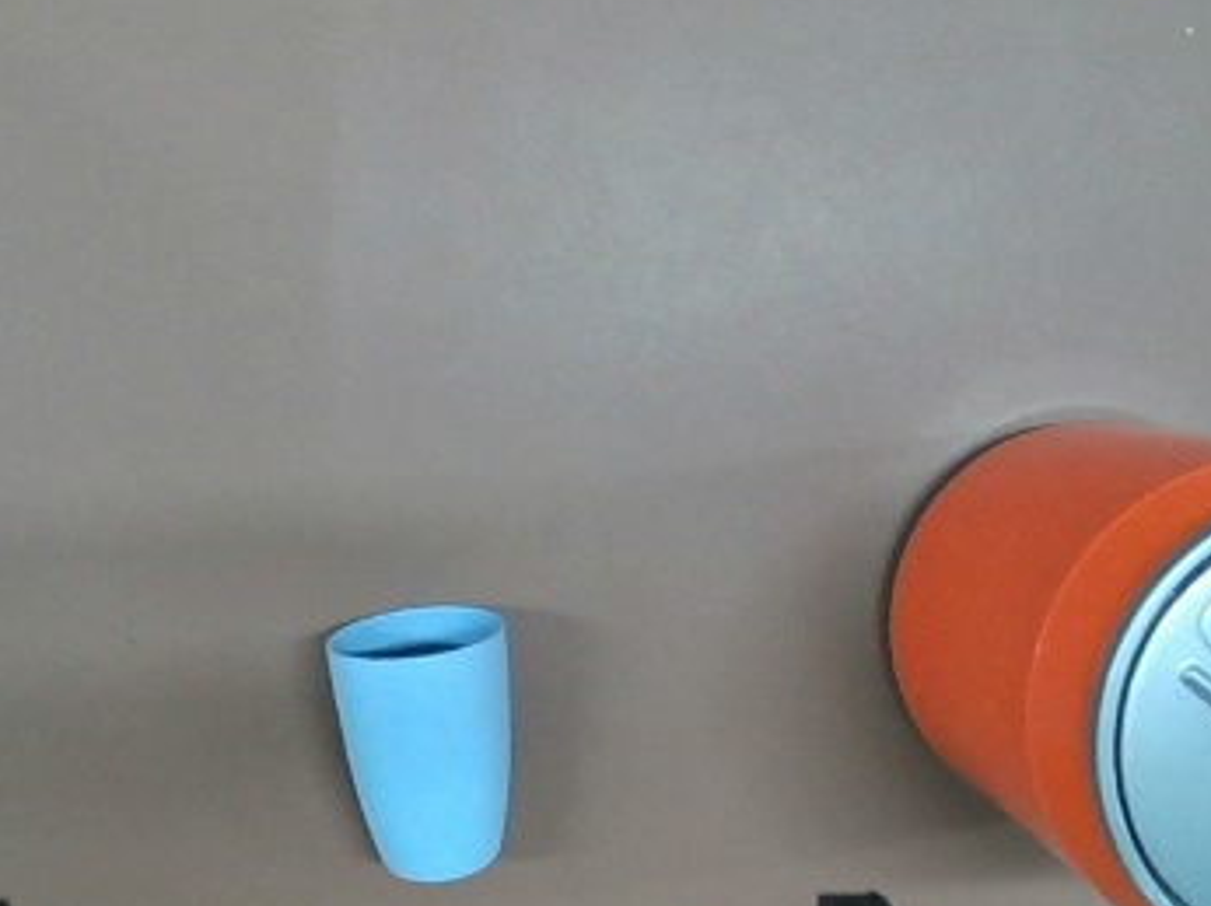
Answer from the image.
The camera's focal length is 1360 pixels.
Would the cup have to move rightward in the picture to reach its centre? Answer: yes
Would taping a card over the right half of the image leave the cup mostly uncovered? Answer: yes
